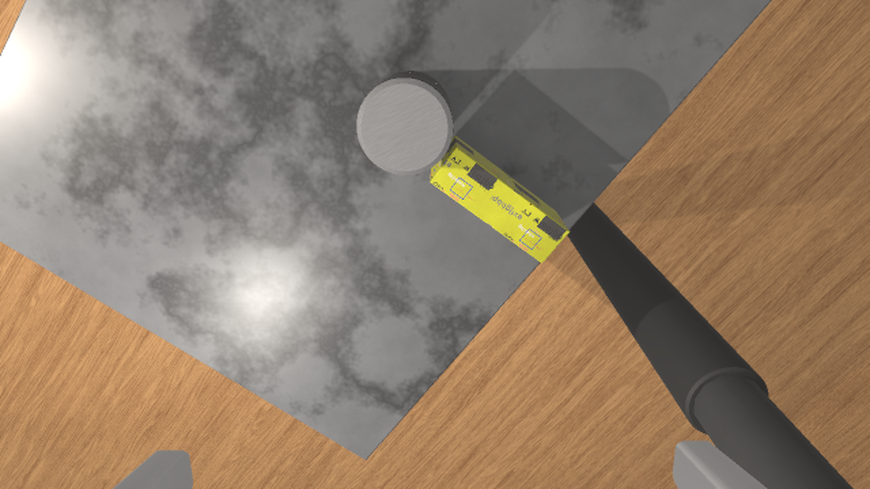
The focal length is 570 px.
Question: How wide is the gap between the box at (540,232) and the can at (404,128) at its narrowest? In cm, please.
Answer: 0.9 centimeters

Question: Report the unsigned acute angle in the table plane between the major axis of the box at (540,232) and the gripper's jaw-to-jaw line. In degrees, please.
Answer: 37 deg

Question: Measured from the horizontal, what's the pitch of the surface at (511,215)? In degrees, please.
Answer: 0 deg

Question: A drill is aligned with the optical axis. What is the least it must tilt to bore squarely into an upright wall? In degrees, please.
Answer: 70 deg

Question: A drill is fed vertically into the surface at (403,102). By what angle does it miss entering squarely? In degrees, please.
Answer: 0 deg

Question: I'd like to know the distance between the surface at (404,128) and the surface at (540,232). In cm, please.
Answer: 15.8 centimeters

